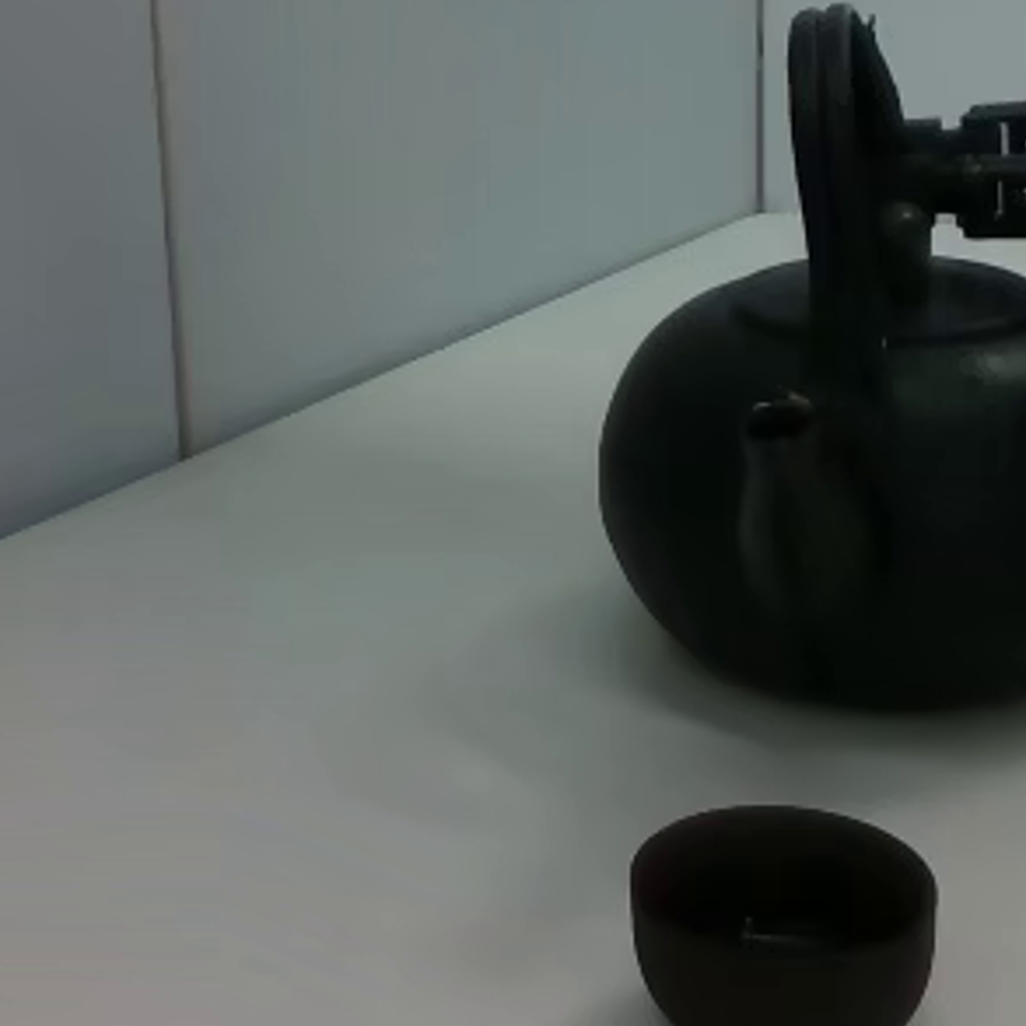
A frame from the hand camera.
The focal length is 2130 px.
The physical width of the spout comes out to 1.1 inches.
